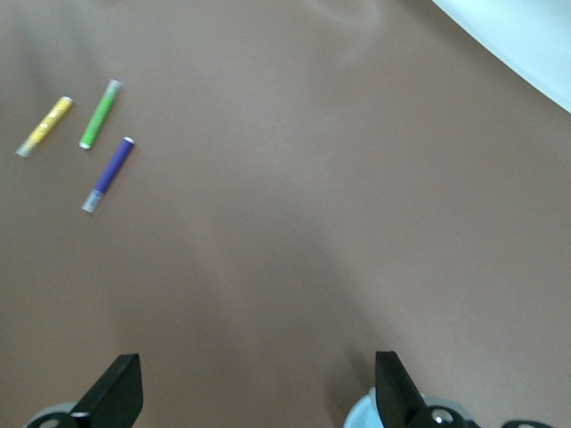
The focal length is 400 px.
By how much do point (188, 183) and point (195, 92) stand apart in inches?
6.31

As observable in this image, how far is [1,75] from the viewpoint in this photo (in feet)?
2.664

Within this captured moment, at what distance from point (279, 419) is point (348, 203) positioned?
0.259 metres

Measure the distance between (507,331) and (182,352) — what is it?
1.204ft

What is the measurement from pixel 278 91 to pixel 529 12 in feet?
1.143

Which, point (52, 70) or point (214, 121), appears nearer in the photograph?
point (214, 121)

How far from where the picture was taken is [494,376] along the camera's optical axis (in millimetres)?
387

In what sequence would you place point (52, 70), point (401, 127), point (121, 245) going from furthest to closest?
1. point (52, 70)
2. point (121, 245)
3. point (401, 127)

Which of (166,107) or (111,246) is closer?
(111,246)

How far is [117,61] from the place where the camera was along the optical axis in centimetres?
72.0

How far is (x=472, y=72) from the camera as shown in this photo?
0.508 m

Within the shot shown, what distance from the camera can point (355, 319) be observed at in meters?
0.444

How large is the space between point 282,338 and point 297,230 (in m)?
0.131

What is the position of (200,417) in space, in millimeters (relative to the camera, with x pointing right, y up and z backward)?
(-98, -234, -455)

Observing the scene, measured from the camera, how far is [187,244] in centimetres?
54.1

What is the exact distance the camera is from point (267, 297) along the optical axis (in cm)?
48.3

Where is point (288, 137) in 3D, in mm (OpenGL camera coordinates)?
(3, 107, -555)

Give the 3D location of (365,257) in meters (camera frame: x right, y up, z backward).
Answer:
(0.093, -0.050, -0.465)

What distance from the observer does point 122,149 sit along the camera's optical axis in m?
0.624

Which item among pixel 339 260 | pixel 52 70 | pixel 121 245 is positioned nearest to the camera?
pixel 339 260

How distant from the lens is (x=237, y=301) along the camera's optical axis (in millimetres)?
491

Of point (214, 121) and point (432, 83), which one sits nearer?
point (432, 83)

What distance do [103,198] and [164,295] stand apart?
201mm
